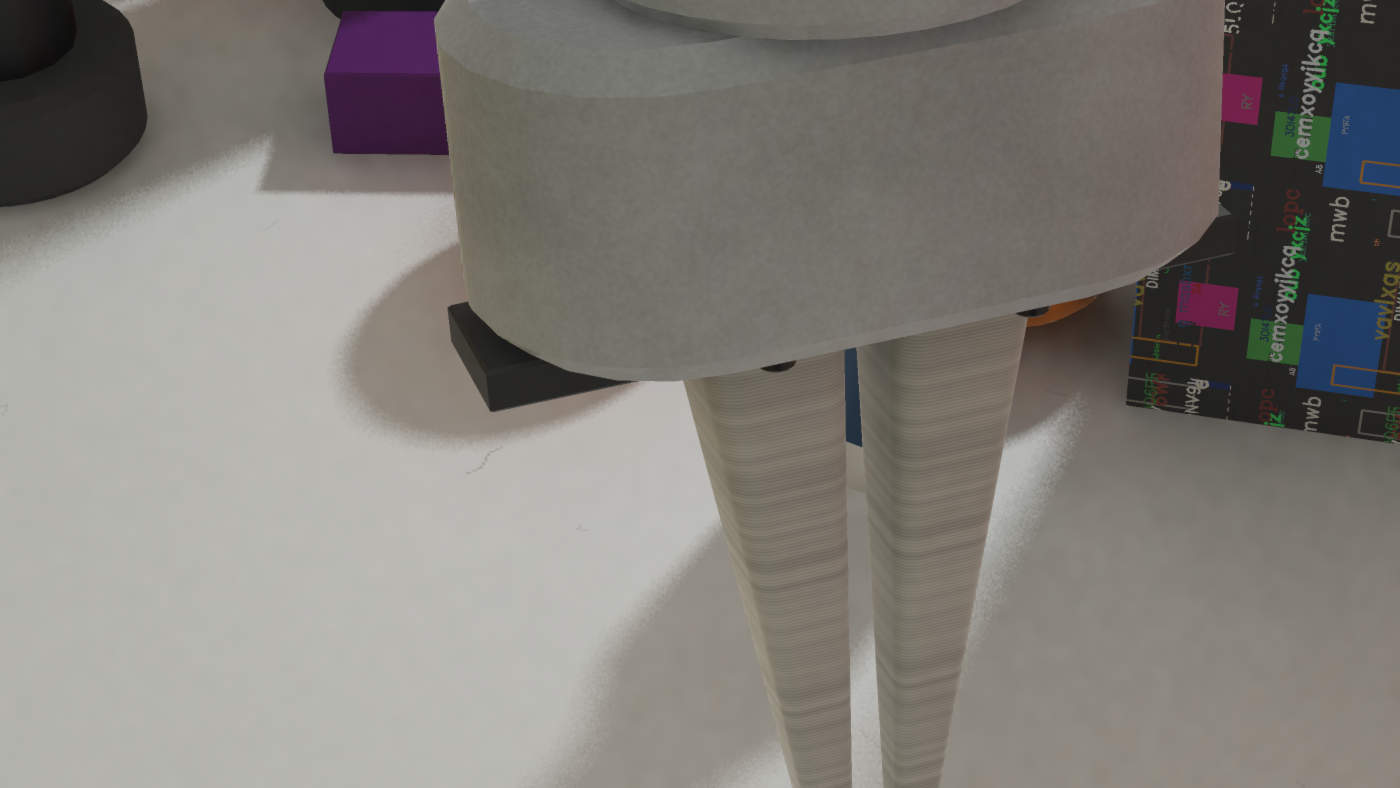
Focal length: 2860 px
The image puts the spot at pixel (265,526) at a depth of 73.1 centimetres.
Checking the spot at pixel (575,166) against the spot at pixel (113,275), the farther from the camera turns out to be the spot at pixel (113,275).
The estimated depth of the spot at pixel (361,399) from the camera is 77.2 centimetres.
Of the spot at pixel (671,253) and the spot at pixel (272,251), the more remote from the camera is the spot at pixel (272,251).
